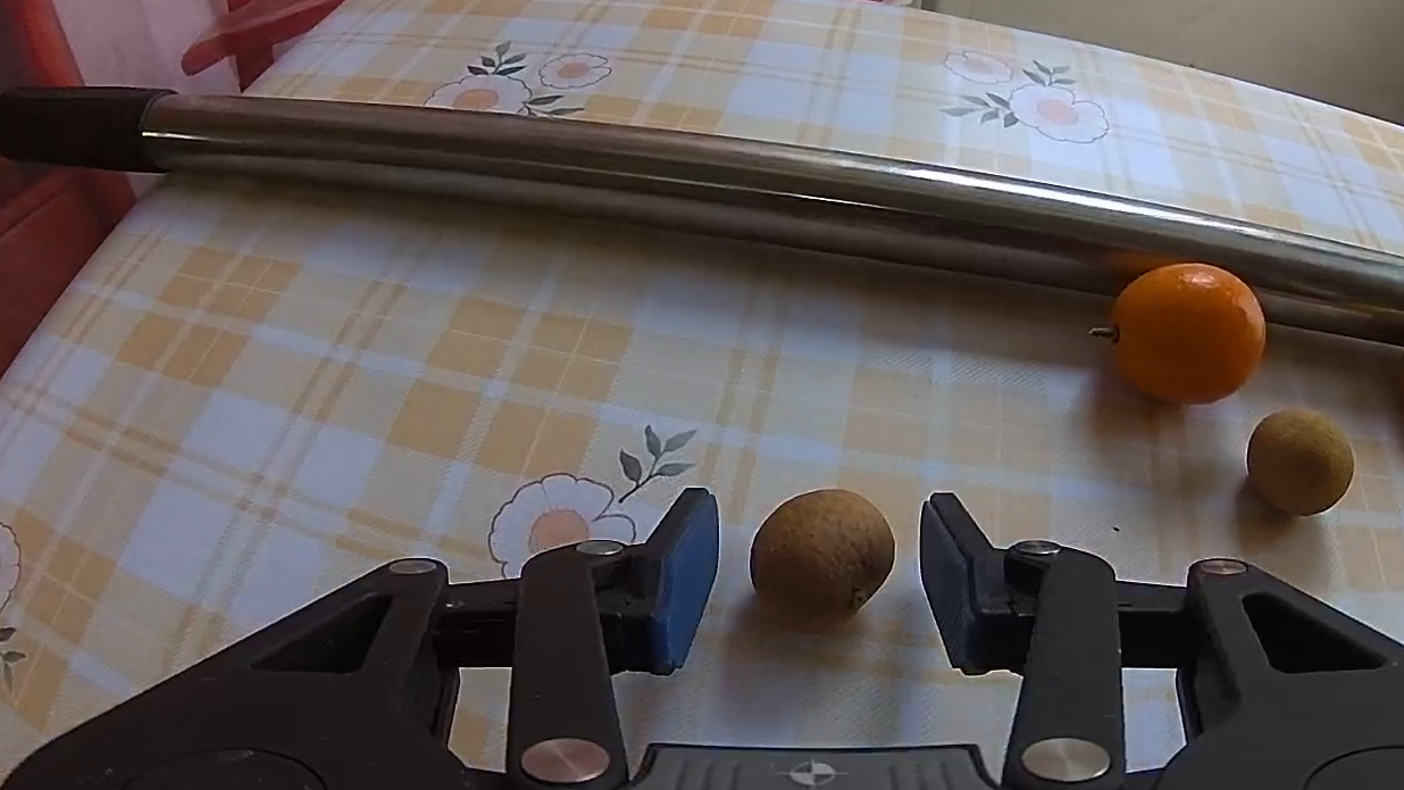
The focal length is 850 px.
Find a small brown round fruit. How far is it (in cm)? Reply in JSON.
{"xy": [821, 555], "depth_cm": 14.8}
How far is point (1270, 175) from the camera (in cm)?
29.1
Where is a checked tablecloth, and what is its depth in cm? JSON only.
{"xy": [318, 393], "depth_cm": 18.7}
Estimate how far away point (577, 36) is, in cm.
31.9
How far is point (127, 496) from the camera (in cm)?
15.7
